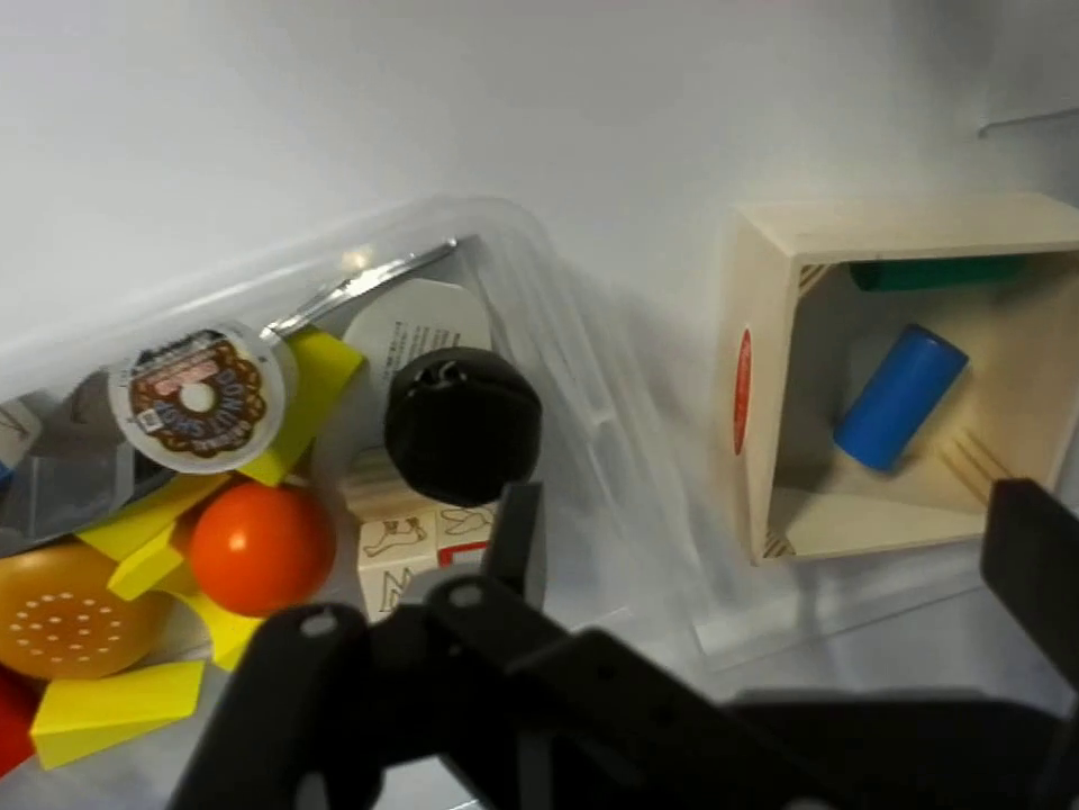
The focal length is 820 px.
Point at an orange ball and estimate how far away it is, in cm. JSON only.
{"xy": [264, 541], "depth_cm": 30.8}
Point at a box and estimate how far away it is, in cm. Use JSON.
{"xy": [878, 515], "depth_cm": 36.8}
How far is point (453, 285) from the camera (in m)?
0.309
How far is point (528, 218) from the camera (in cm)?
30.9
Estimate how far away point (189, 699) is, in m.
0.359
